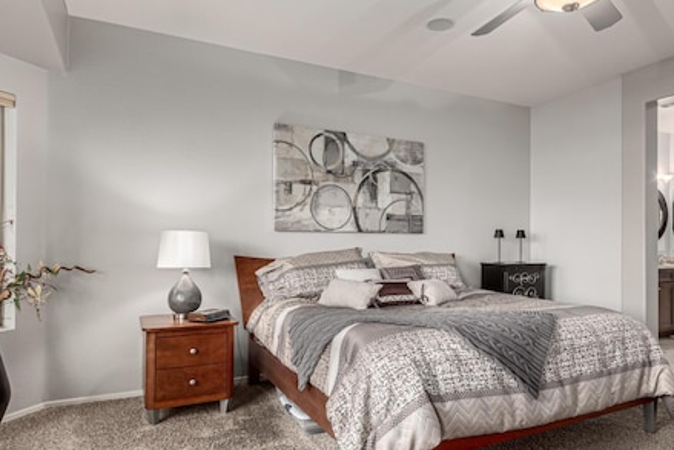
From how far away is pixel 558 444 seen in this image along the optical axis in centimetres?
245

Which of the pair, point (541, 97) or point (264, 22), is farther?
point (541, 97)

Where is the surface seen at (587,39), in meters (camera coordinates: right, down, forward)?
(1.95, -1.44, 3.58)

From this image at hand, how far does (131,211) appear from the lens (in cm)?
357

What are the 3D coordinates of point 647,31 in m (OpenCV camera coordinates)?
(2.32, -1.44, 3.41)

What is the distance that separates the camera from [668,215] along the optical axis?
6.37 m

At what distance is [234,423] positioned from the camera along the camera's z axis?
2933 millimetres

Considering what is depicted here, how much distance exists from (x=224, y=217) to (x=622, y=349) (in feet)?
9.54

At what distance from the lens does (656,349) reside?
97.3 inches

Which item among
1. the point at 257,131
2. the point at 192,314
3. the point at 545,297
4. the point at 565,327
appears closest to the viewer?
the point at 565,327

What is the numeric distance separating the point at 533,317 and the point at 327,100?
2720 millimetres

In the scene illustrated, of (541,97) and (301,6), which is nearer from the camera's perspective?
(301,6)

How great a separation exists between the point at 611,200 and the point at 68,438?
4754 millimetres

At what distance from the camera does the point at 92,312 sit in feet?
11.3

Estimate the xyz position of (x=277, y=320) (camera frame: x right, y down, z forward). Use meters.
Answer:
(-0.38, 0.62, 3.06)

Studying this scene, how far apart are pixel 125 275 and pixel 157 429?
118cm

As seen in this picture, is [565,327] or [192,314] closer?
[565,327]

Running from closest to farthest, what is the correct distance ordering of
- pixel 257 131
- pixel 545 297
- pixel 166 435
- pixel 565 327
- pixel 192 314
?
pixel 565 327 → pixel 166 435 → pixel 192 314 → pixel 257 131 → pixel 545 297

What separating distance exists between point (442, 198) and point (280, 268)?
6.55 ft

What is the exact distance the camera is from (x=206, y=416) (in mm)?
3053

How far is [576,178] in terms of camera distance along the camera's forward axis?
4.81 metres

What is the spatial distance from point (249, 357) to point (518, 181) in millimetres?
3506

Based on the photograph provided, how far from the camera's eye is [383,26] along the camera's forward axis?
3.46m
